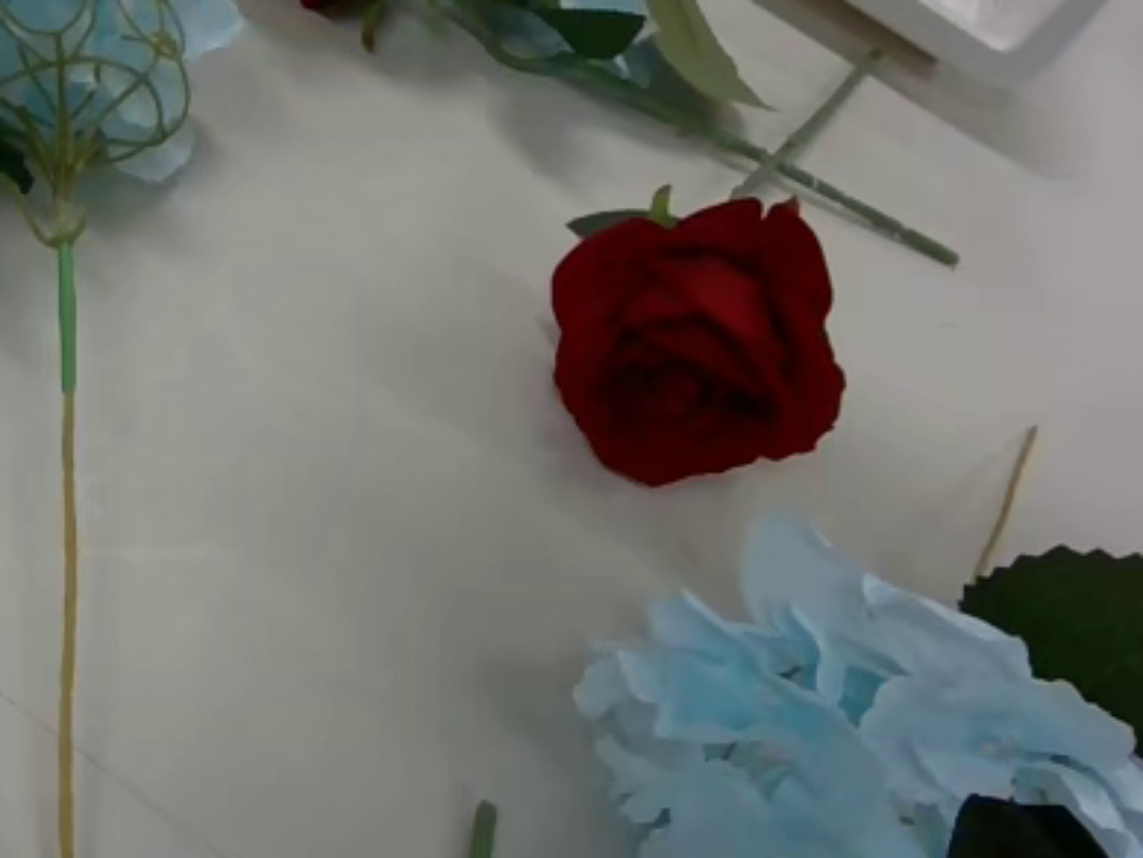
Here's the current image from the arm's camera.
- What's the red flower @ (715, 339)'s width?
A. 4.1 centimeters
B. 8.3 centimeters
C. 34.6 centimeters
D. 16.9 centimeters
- B
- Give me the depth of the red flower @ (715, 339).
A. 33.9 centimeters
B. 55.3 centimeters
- A
